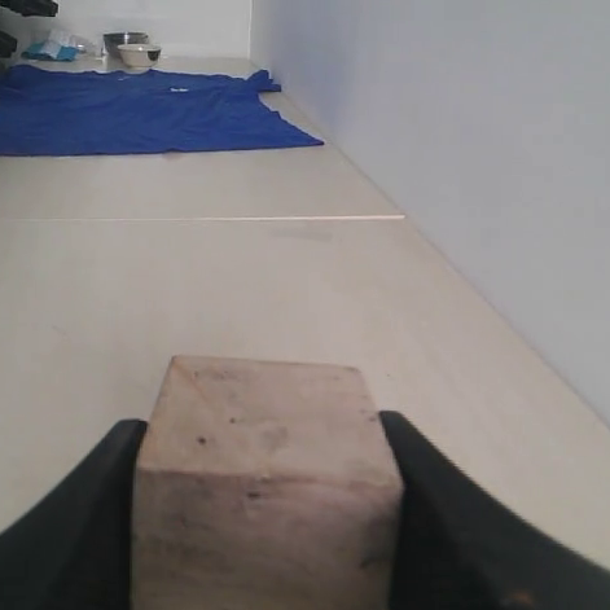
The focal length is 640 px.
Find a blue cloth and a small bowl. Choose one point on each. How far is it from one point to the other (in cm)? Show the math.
Blue cloth: pixel (49, 113), depth ~ 126.2 cm
Small bowl: pixel (139, 55), depth ~ 179.3 cm
Offset across the image ~ 32.0 cm
Depth offset = 179.3 - 126.2 = 53.1 cm
Straight-line distance = sqrt(offset across the image**2 + depth offset**2) = sqrt(32.0**2 + 53.1**2) = 62.0 cm
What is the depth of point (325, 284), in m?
0.67
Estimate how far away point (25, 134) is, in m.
1.13
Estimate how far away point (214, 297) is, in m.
0.64
